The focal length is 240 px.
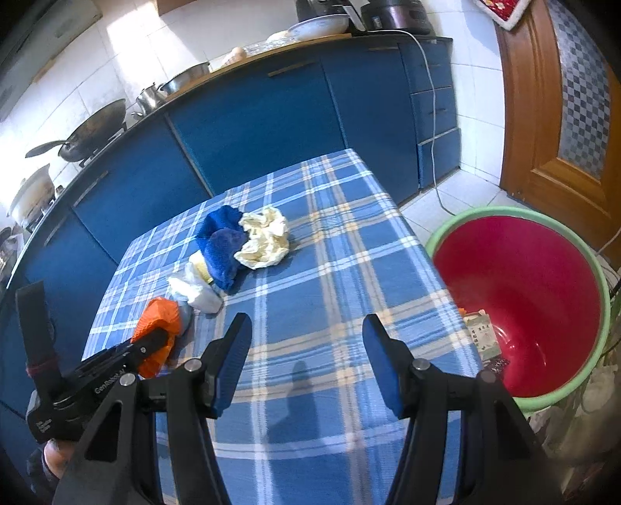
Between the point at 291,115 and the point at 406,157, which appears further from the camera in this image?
the point at 406,157

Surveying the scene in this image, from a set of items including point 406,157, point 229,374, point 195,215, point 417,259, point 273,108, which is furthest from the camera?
point 406,157

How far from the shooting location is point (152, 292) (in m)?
0.307

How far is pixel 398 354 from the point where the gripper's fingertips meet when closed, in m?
0.058

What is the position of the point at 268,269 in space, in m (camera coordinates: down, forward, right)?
(0.014, 0.255, -0.043)

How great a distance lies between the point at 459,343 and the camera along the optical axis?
136 mm

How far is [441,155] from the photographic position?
1003mm

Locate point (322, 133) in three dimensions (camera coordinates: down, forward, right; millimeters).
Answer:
(-397, 692, 48)

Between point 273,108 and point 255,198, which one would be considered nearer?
point 255,198

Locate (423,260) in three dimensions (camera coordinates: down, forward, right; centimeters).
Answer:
(0.3, 19.6, 10.3)

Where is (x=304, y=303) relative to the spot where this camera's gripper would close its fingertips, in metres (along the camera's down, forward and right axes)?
(0.005, 0.080, -0.004)

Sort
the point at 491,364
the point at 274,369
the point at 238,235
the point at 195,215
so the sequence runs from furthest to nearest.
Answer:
1. the point at 195,215
2. the point at 491,364
3. the point at 238,235
4. the point at 274,369

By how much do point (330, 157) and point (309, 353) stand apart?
0.345 m

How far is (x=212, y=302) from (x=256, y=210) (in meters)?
0.175

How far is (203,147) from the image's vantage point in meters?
0.550

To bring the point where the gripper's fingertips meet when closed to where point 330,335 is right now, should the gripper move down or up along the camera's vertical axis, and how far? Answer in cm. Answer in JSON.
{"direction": "down", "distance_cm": 2.5}

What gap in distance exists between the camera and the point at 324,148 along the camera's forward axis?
2.382 feet

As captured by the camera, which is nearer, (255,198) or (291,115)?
(255,198)

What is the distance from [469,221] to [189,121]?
0.643 metres

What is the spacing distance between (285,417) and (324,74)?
2.634ft

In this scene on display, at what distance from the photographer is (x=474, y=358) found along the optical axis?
12.4 cm

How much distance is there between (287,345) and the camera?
186 mm

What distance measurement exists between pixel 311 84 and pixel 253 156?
0.939ft

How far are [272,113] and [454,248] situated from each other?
589 mm

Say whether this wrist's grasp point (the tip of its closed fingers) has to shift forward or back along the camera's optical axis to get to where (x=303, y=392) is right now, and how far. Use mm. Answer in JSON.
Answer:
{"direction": "forward", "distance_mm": 24}

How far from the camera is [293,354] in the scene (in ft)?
0.585

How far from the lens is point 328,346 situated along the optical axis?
0.173 meters
